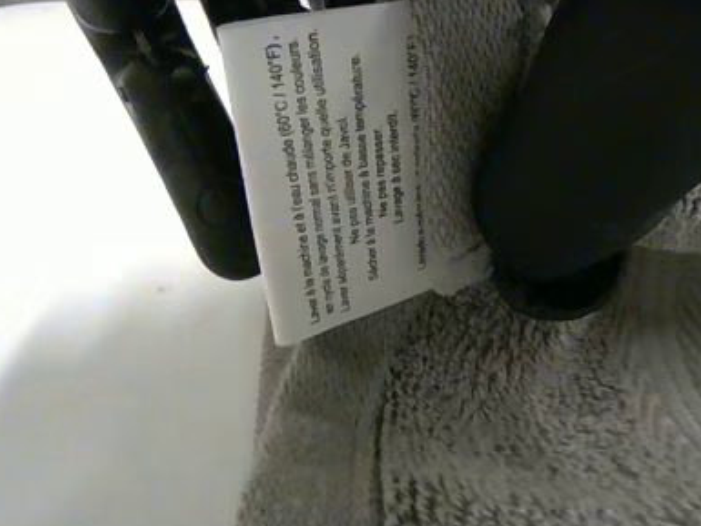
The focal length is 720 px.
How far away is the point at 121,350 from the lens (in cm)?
24.0

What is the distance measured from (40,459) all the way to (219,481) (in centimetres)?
5.0

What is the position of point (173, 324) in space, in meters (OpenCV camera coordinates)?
(-0.058, 0.021, 0.249)

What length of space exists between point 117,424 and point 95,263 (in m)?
0.074

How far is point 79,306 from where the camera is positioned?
0.254 meters

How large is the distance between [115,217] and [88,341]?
0.066 meters

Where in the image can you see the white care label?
(341, 157)

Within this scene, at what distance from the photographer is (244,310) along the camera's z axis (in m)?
0.255

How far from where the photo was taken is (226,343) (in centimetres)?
24.4

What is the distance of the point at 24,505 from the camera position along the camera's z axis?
201mm

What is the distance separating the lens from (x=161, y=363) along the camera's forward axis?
237 millimetres

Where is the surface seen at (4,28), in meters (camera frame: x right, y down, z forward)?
(-0.229, -0.158, 0.507)

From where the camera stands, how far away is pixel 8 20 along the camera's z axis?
1.727 ft

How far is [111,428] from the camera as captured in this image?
0.219 meters

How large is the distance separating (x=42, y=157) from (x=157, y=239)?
0.084m
